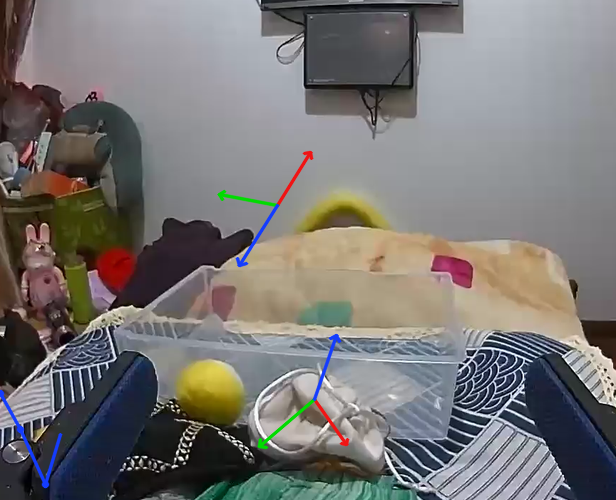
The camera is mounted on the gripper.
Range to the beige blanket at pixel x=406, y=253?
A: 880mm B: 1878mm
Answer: A
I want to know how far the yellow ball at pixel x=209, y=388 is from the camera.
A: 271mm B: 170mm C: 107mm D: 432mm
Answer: A
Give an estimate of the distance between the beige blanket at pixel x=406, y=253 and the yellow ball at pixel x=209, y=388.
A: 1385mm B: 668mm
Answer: B
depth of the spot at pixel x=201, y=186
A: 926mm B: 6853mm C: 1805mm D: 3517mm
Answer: C
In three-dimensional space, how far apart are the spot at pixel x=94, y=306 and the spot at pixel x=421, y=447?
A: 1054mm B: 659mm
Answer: A
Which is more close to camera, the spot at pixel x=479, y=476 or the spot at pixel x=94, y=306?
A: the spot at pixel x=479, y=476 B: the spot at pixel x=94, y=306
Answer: A
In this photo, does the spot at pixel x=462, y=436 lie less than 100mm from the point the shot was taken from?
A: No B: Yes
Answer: A
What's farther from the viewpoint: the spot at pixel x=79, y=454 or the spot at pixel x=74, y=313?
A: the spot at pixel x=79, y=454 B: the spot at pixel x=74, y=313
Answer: B
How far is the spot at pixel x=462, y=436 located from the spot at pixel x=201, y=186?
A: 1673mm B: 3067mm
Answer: A
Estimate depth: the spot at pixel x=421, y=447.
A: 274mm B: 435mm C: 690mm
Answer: A
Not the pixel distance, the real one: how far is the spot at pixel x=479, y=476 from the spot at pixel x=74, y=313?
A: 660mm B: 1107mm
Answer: B
